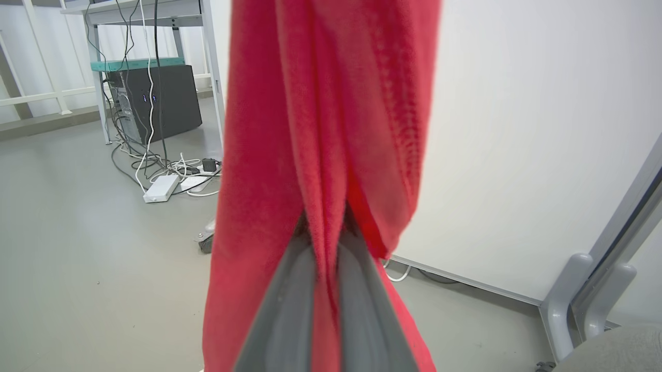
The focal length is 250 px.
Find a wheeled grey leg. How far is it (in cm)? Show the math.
Position in the image: (575, 273)
Edges: (551, 350), (572, 255)
Size in pixels = √((572 - 551)² + (350 - 255)²) = 97 px
True size ≈ 20.8 cm
Distance from the camera = focal length · true size / size in pixels = 250 · 20.8 / 97 = 53.6 cm
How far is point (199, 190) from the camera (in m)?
1.16
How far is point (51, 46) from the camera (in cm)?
200.0
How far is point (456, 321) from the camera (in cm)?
62.4
